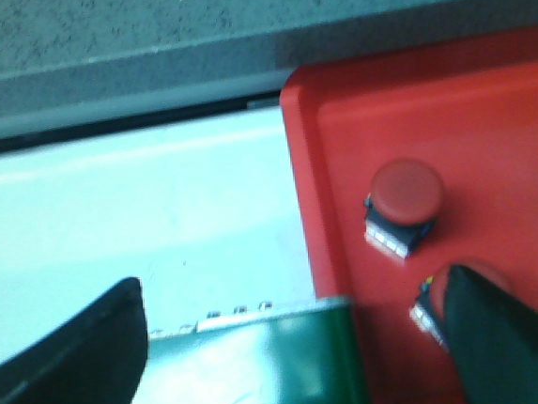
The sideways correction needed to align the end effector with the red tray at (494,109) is 14 cm right.
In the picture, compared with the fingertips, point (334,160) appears higher.
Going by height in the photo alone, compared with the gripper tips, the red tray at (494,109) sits higher.
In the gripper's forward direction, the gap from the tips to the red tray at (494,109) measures 24 cm.
